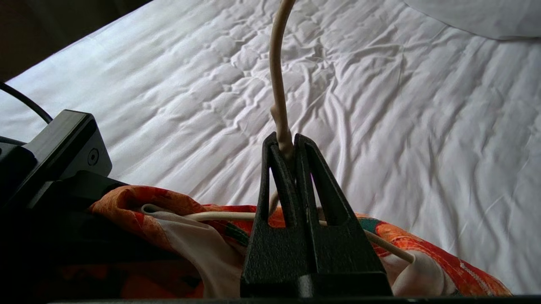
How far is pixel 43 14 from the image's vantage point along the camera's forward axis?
1.172 metres

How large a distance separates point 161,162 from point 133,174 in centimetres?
4.9

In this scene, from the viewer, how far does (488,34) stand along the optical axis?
0.680 meters

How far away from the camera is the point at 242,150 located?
509 millimetres

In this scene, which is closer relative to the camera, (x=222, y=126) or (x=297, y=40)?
(x=222, y=126)

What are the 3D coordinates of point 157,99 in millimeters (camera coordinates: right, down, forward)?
(-233, -107, 559)

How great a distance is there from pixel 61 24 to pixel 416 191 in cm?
159.0

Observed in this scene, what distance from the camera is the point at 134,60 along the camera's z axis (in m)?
0.612

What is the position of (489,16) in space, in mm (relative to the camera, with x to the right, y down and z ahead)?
(532, -328, 653)

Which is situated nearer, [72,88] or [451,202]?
[451,202]

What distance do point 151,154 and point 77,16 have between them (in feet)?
4.116

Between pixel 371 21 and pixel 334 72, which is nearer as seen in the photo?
pixel 334 72

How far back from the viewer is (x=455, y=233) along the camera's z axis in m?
0.425

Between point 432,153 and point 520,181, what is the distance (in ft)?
0.500

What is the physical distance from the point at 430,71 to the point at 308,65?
0.280 m

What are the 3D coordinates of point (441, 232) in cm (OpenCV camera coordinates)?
(27.2, 12.9, 42.7)

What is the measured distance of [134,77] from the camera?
584mm

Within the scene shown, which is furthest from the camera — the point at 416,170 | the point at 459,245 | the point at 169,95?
the point at 169,95

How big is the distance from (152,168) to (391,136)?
0.451 metres

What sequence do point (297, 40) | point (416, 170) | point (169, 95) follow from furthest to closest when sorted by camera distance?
point (297, 40) > point (169, 95) > point (416, 170)

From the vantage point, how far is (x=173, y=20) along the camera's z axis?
69.1 cm

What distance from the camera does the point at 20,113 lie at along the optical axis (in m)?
0.525

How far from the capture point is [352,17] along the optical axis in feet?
2.371
